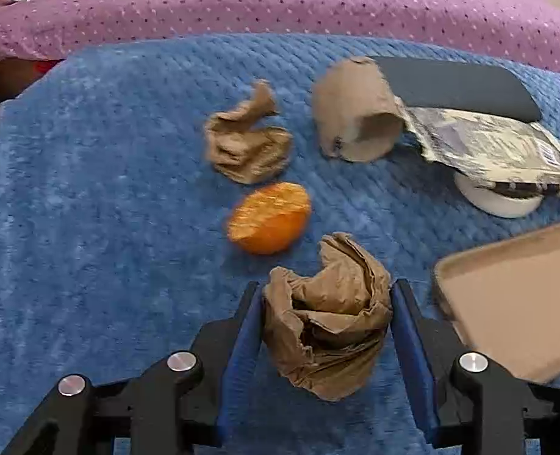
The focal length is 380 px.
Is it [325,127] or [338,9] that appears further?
[338,9]

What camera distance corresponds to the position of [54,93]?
0.990 ft

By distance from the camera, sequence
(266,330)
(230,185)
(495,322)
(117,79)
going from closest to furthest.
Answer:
1. (266,330)
2. (495,322)
3. (230,185)
4. (117,79)

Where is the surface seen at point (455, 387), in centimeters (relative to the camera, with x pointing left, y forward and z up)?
(-3.6, 6.9, -3.5)

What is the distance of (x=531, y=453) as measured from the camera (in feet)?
0.318

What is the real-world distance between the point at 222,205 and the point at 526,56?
0.932 m

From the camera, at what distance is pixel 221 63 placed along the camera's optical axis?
0.317m

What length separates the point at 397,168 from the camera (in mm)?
225

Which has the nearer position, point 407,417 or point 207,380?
point 207,380

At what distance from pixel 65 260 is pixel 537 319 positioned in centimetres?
23.5

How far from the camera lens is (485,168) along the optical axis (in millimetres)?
162

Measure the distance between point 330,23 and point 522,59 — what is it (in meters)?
0.502

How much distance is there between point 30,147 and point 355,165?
24.5 centimetres

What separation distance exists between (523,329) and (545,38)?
0.931 meters

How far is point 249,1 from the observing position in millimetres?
788

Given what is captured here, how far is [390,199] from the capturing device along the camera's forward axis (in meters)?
0.205

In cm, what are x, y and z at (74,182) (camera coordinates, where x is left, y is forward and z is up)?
(13.4, 21.7, 2.6)

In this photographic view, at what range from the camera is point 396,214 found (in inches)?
7.77

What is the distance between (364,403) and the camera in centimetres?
12.8

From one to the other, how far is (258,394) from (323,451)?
3.3 cm

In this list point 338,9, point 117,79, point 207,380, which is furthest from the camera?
point 338,9

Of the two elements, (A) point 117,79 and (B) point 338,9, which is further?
(B) point 338,9

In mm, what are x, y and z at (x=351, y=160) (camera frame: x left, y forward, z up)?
(-44, 229, 41)
